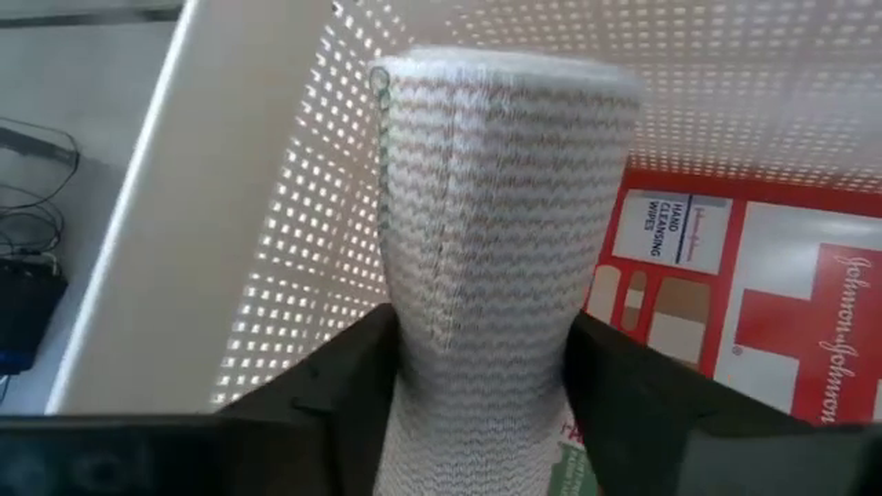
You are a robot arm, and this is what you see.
What would it take, sideways and vertically, for the arm to point at the pale bandage roll seen at (510, 123)?
[1] right 0.0 cm; down 5.0 cm
[2] right 0.0 cm; up 5.0 cm
2
please estimate depth for the pale bandage roll seen at (510, 123)
[1] 7.0 cm
[2] 3.5 cm
[3] 1.8 cm
1
